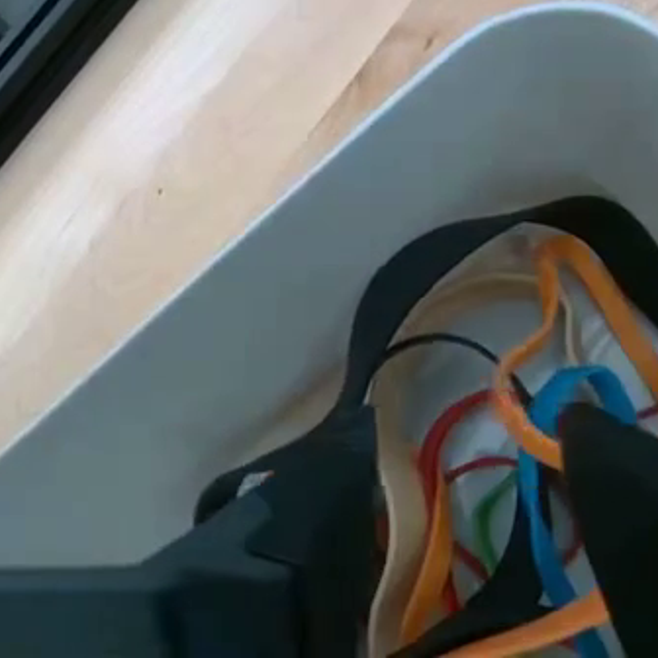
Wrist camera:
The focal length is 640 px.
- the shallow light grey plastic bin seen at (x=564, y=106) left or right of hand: Right
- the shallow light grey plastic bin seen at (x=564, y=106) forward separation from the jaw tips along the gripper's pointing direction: 4 cm
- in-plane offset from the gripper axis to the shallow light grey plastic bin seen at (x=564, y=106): Right: 2 cm, up: 5 cm
